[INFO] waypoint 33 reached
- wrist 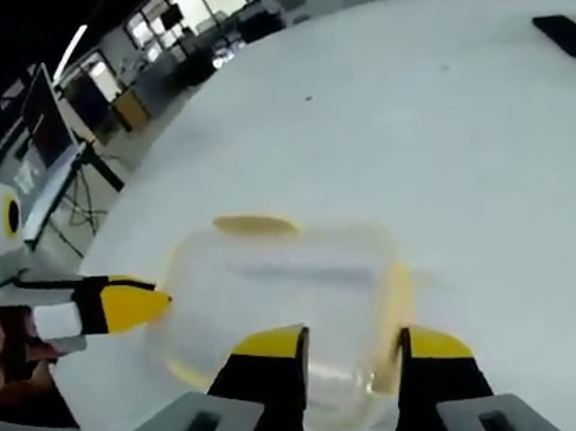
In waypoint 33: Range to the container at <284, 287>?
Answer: About 0.242 m from the camera.
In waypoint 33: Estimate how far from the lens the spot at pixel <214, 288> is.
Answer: It's 0.282 m away.
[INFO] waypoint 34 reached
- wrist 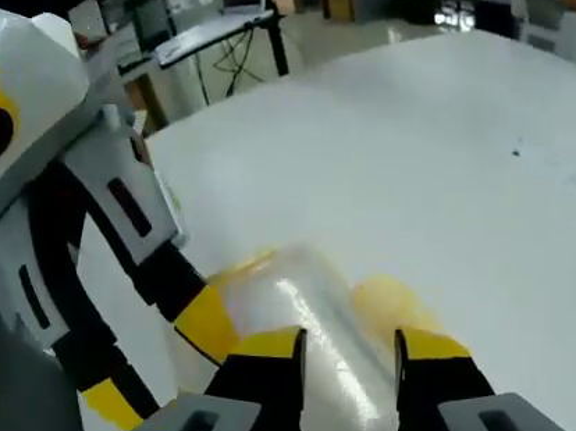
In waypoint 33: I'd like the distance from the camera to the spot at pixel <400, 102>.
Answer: Approximately 0.318 m.
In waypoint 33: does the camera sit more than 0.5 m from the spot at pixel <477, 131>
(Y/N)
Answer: N
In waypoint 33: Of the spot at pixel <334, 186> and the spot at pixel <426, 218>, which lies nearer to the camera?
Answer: I'd say the spot at pixel <426, 218>.
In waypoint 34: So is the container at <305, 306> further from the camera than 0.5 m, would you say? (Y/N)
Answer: N
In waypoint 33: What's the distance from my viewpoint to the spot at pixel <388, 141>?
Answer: 0.284 m or so.
